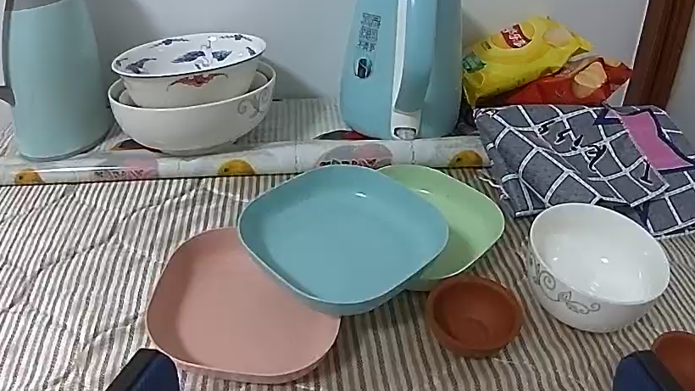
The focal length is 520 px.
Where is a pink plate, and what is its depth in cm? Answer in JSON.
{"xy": [219, 314], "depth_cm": 37.7}
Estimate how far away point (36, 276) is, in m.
0.384
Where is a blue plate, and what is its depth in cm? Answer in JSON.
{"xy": [342, 233], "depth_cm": 41.6}
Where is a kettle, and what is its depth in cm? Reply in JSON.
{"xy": [403, 58], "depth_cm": 52.5}
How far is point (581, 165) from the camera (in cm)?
53.1
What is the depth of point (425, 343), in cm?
38.3
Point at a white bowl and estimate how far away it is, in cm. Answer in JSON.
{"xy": [597, 268], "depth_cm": 43.2}
